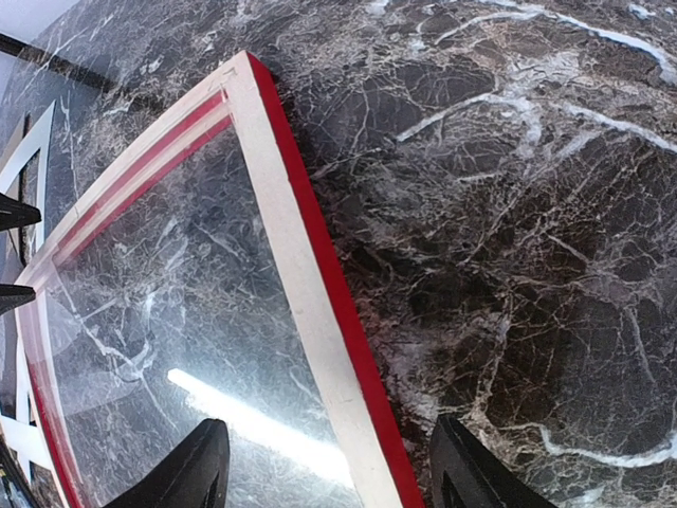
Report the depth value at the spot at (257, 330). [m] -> 0.157 meters
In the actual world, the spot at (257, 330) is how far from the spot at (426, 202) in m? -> 0.090 meters
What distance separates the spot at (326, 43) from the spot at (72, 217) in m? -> 0.200 meters
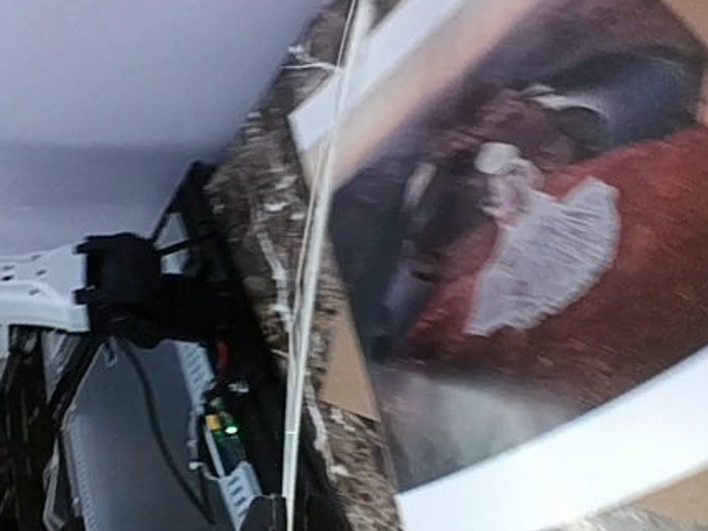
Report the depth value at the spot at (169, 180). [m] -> 0.662 meters
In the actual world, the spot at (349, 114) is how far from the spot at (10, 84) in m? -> 0.356 meters
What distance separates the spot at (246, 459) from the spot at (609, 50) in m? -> 0.424 meters
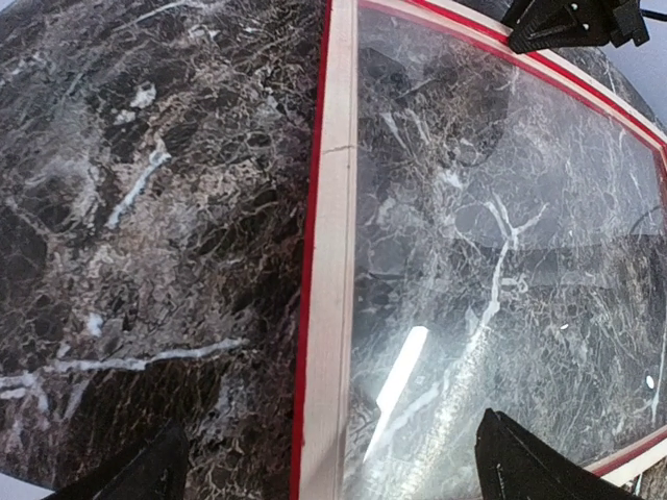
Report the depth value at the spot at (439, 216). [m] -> 0.172 meters
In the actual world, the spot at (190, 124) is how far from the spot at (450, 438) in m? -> 0.189 meters
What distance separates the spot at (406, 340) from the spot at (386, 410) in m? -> 0.032 meters
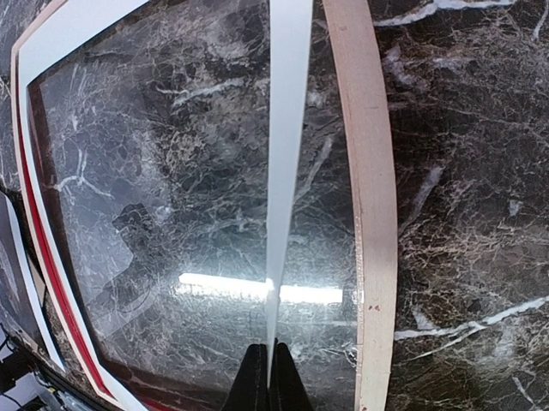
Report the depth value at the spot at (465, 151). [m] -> 0.111 meters
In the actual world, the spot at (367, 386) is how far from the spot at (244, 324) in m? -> 0.087 meters
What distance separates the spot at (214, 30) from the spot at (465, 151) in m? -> 0.143 meters
